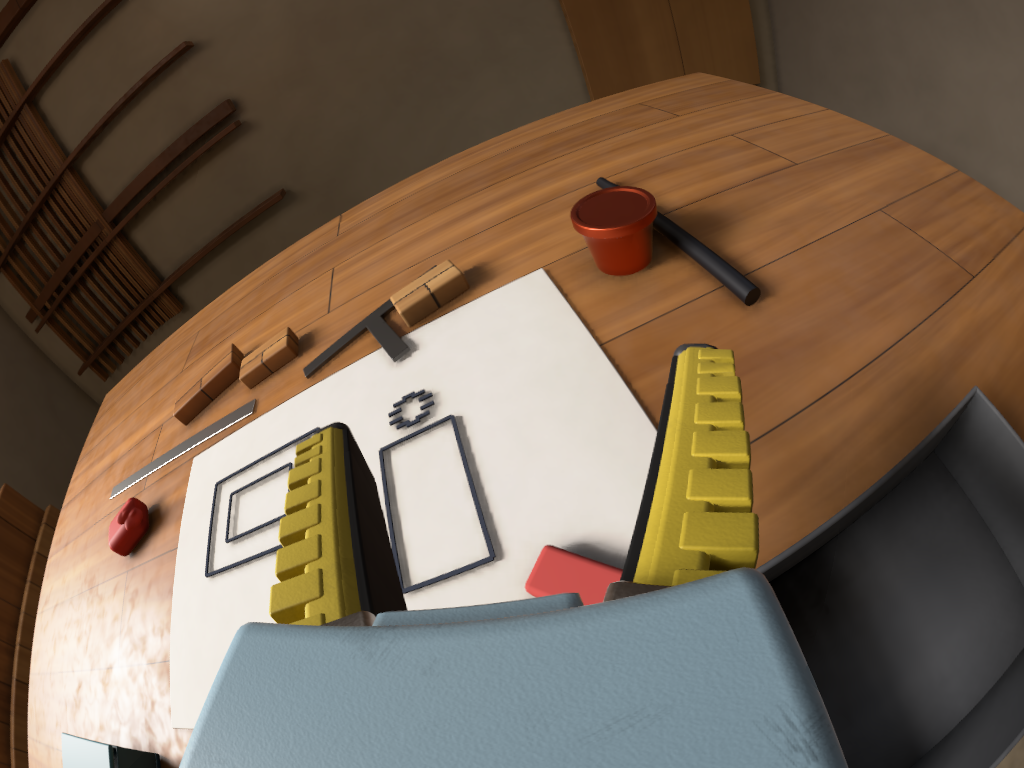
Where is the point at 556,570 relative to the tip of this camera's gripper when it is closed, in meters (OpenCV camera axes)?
(0.022, 0.079, 0.058)

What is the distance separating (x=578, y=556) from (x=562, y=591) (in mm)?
19

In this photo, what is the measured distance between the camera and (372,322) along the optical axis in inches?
16.36

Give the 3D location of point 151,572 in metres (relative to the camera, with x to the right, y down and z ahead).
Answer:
(-0.382, 0.200, 0.313)

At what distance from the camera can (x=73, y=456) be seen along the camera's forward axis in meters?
1.402

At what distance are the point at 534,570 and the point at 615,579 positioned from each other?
0.135ft

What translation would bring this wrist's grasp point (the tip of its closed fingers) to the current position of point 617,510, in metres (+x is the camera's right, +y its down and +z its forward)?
(0.057, 0.056, 0.081)

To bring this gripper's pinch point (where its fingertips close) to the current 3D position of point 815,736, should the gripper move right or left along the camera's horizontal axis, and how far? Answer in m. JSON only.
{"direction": "right", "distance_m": 0.028}

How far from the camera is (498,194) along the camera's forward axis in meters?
0.523

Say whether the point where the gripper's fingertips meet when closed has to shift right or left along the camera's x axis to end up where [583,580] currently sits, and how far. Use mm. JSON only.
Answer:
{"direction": "right", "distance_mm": 34}

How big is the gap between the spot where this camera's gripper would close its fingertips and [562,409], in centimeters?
14.0

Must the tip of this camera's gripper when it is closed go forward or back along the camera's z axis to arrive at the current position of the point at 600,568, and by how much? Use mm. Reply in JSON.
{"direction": "forward", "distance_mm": 51}

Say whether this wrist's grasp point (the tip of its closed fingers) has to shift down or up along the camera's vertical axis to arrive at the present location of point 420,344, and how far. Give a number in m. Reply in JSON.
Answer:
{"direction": "up", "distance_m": 0.047}

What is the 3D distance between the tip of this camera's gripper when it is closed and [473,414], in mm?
161

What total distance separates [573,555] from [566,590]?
0.060 feet

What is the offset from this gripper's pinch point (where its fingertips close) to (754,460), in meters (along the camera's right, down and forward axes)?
(0.135, 0.030, 0.072)

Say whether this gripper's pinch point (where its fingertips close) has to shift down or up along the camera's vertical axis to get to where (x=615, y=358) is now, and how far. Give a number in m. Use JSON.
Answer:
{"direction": "up", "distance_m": 0.030}

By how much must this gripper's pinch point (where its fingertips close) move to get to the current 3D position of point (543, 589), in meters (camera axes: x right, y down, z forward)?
(0.015, 0.087, 0.054)

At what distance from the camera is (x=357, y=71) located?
1.236 meters

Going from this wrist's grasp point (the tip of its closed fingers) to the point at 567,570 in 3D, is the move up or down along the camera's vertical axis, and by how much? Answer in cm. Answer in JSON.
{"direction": "down", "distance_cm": 7.8}
